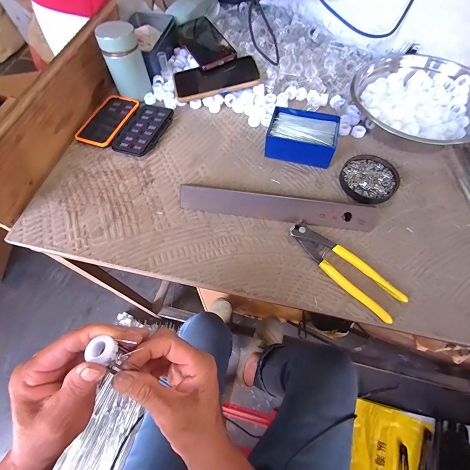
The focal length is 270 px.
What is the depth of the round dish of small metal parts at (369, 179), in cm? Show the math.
Edge pixels: (339, 179), (399, 179)
Real span parallel to the image plane ≈ 9.8 cm
Span in the image = 399 − 339 = 60 px
Depth = focal length × real span ÷ span in the image = 270 × 9.8 ÷ 60 = 44.1 cm
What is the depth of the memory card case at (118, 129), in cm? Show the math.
Edge pixels: (75, 138), (173, 111)
Real span parallel to the image plane ≈ 19.0 cm
Span in the image = √((173 − 75)² + (138 − 111)²) = 102 px
Depth = focal length × real span ÷ span in the image = 270 × 19.0 ÷ 102 = 50.3 cm
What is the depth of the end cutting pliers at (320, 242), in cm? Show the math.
Edge pixels: (290, 235), (390, 315)
Real span parallel to the image plane ≈ 17.1 cm
Span in the image = √((390 − 290)² + (315 − 235)²) = 128 px
Depth = focal length × real span ÷ span in the image = 270 × 17.1 ÷ 128 = 36.1 cm
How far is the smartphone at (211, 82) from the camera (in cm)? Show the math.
Edge pixels: (174, 89), (258, 69)
Real span parallel to the image plane ≈ 16.9 cm
Span in the image = √((258 − 174)² + (89 − 69)²) = 86 px
Depth = focal length × real span ÷ span in the image = 270 × 16.9 ÷ 86 = 53.1 cm
